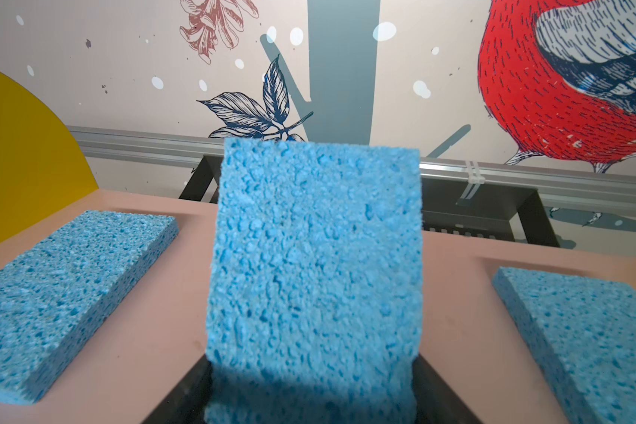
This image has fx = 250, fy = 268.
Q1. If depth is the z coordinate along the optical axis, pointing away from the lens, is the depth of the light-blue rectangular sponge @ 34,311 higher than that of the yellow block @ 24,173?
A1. no

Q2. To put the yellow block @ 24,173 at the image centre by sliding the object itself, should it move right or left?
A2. right

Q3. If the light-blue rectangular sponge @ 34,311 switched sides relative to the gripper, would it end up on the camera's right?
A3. yes

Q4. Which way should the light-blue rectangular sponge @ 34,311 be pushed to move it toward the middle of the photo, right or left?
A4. right

